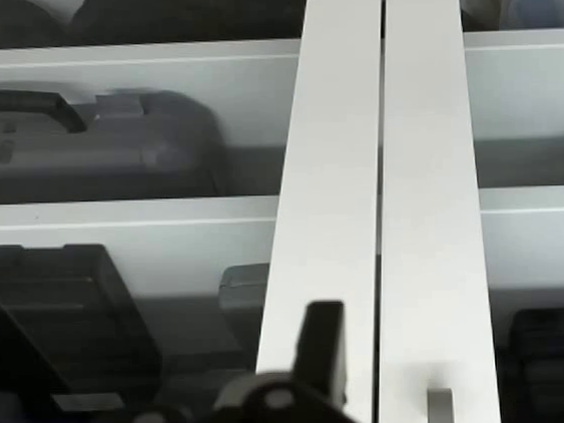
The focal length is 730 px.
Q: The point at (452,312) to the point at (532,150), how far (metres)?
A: They're about 0.403 m apart.
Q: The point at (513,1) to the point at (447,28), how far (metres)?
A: They're about 0.326 m apart.
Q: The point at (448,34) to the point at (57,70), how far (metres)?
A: They're about 0.368 m apart.
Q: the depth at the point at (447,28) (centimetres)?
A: It's roughly 59.5 cm from the lens.
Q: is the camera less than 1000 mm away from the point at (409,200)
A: Yes
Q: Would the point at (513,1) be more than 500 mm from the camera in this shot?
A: Yes
